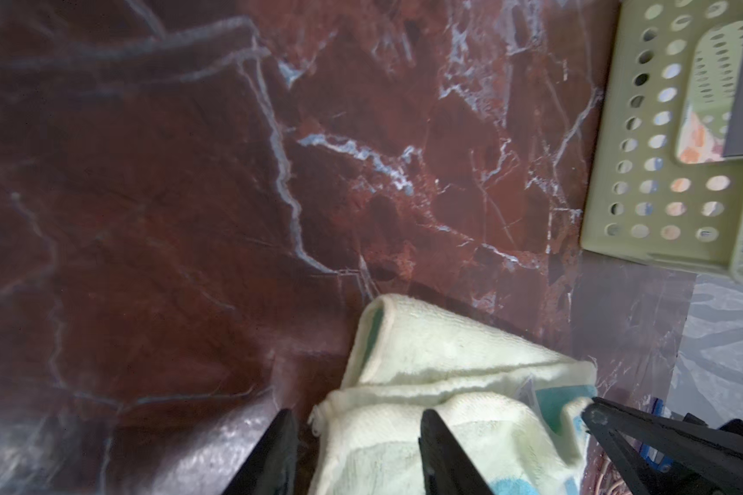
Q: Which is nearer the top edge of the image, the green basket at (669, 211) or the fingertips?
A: the green basket at (669, 211)
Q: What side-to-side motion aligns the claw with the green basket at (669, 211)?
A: right 20.9 cm
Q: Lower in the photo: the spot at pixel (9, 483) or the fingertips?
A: the spot at pixel (9, 483)
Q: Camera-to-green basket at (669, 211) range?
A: approx. 19.4 cm
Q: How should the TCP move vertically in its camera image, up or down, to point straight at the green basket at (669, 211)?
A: up
